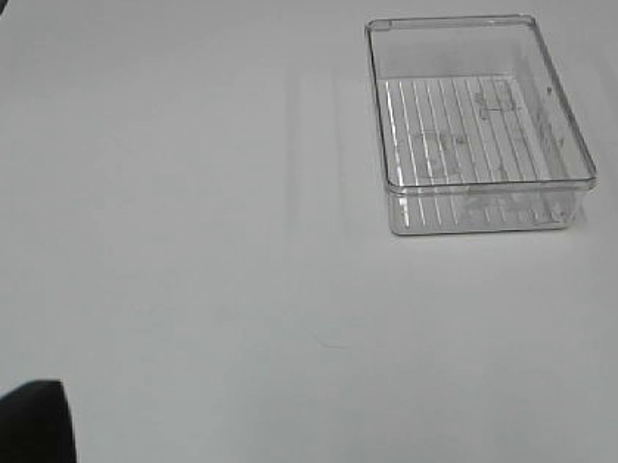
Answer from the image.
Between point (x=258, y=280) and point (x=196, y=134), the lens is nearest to point (x=258, y=280).
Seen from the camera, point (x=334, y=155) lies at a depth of 533 mm.
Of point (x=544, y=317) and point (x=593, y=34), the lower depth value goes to point (x=544, y=317).
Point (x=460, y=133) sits 546 mm from the camera.
